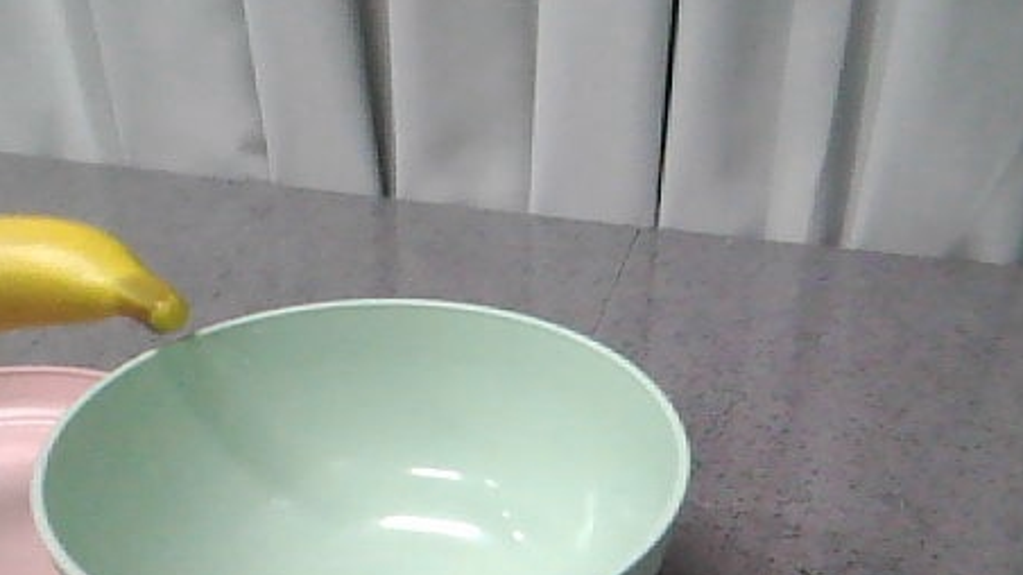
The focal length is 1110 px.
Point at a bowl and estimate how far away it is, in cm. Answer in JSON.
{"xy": [381, 517], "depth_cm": 43.7}
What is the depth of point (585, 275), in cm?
69.7
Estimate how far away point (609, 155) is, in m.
0.750
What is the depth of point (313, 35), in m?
0.747
